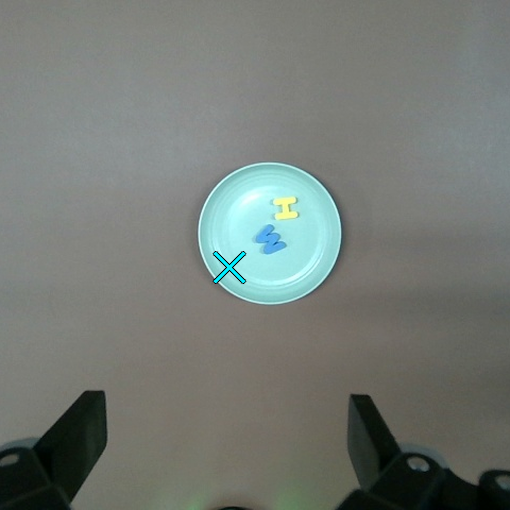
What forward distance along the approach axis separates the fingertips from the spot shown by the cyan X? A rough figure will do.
44 cm
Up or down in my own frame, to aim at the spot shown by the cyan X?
up
